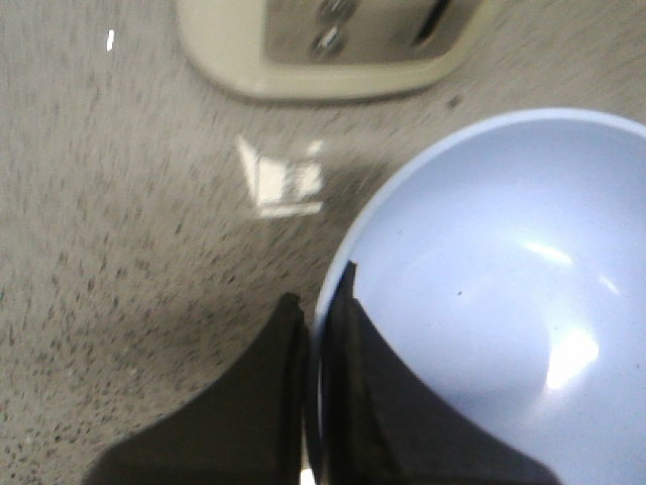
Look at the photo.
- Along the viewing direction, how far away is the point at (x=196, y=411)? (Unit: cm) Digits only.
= 7
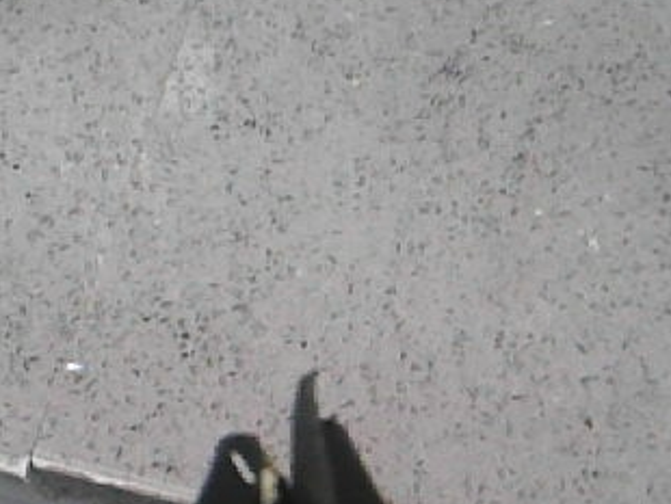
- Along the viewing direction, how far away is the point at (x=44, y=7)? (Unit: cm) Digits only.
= 33
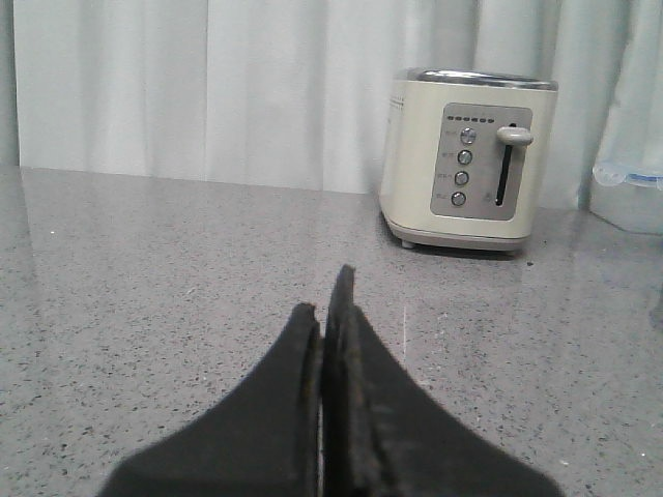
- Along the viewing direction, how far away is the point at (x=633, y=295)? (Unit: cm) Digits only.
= 46
